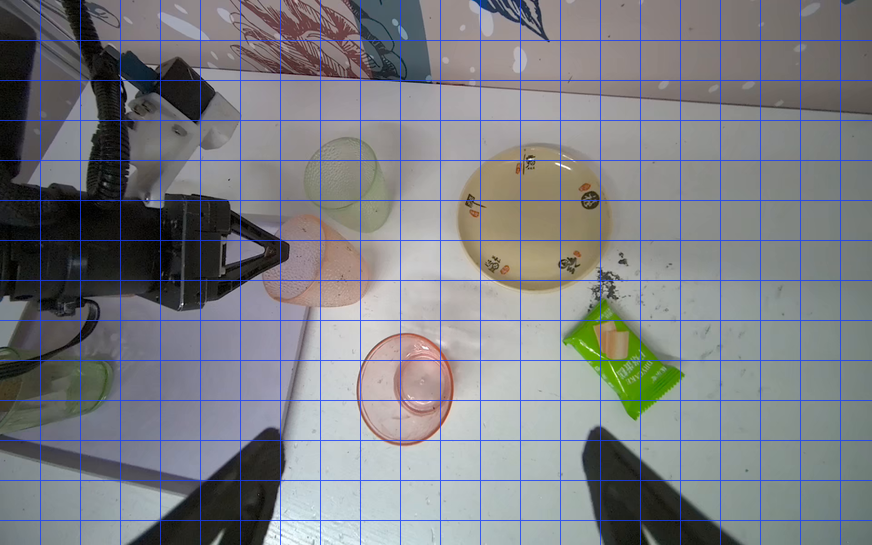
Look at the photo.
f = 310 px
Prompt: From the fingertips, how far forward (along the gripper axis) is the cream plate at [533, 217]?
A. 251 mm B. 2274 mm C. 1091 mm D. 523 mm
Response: A. 251 mm

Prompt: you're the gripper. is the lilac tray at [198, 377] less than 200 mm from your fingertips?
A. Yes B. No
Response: B. No

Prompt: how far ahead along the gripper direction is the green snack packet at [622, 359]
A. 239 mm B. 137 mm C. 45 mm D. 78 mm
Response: B. 137 mm

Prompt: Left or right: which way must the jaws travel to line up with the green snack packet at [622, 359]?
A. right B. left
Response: A. right

